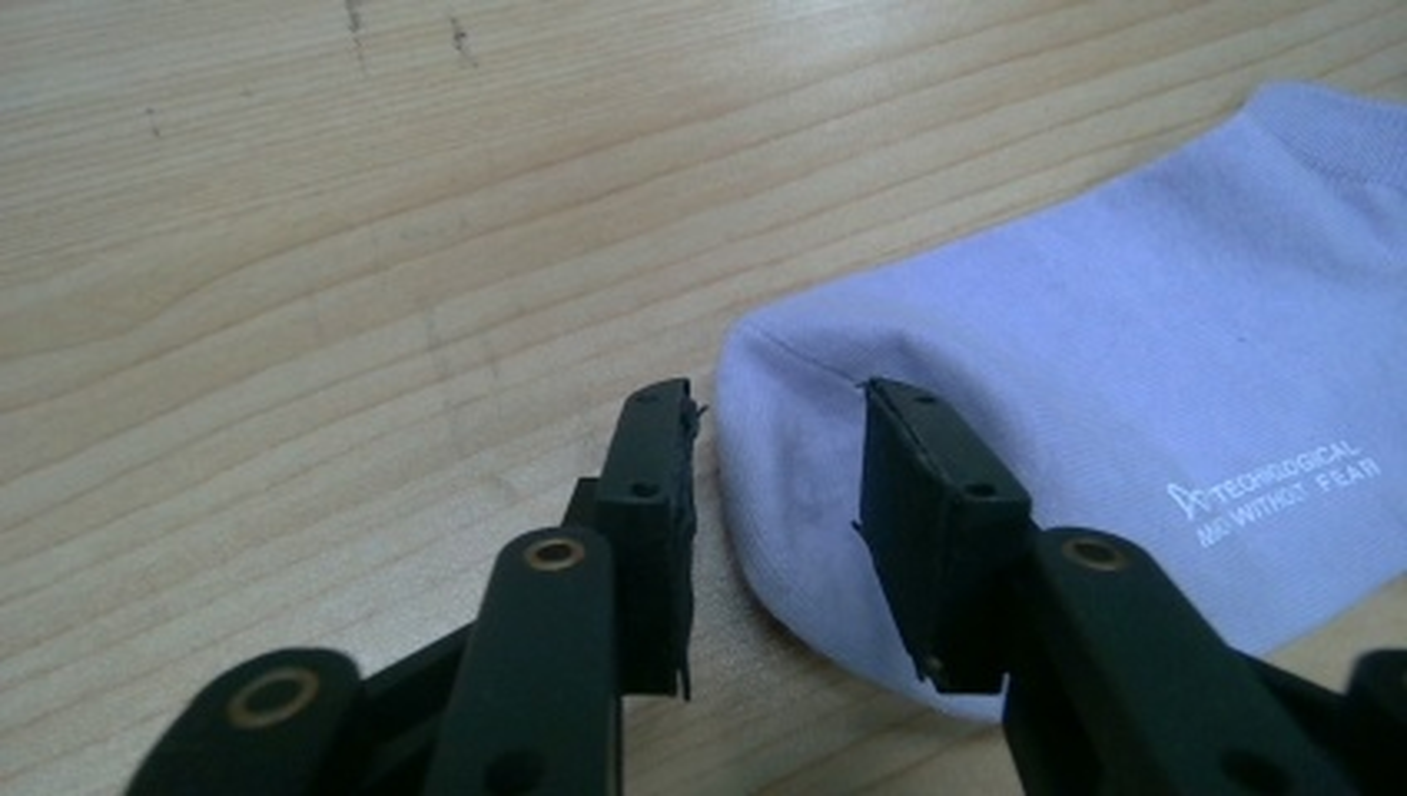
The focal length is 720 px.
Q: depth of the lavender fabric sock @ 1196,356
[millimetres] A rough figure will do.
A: 129 millimetres
